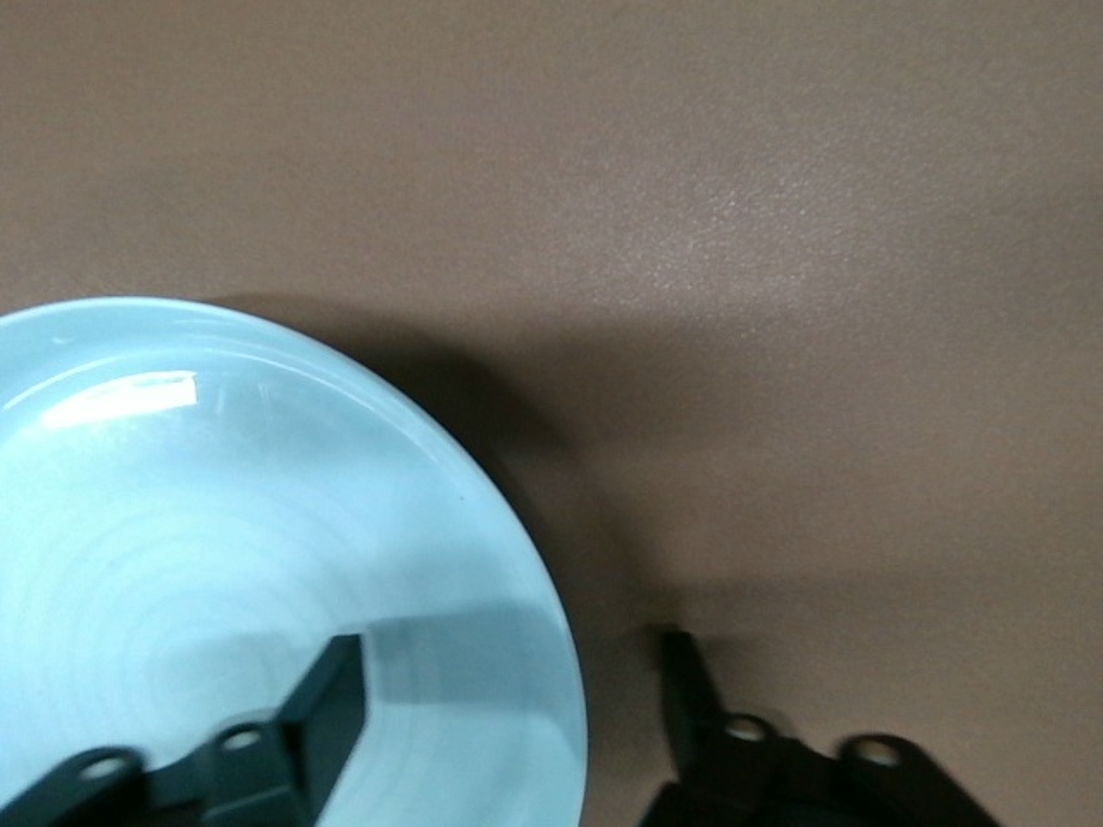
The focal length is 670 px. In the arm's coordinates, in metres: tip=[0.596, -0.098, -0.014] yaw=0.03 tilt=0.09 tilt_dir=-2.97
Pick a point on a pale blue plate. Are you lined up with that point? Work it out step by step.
Pale blue plate: pixel (224, 498)
Going straight down, the gripper lands at: (511, 658)
Error right in the image ≈ -0.067 m
Error up in the image ≈ 0.042 m
Image right, in the arm's axes = (cos(yaw), sin(yaw)) = (cos(0.03), sin(0.03)) = (1.000, 0.030)
Image up, in the arm's axes = (-sin(yaw), cos(yaw)) = (-0.030, 1.000)
Move = error right * image right + error up * image up = -0.067 * (1.000, 0.030) + 0.042 * (-0.030, 1.000) = (-0.068, 0.040) m
Goal = tip + move = (0.596, -0.098) + (-0.068, 0.040) = (0.528, -0.058) m
Length of the move = sqrt((-0.068)^2 + 0.040^2) = 0.079 m
Lined up (within 0.02 m)? 0.079 >= 0.02, so no
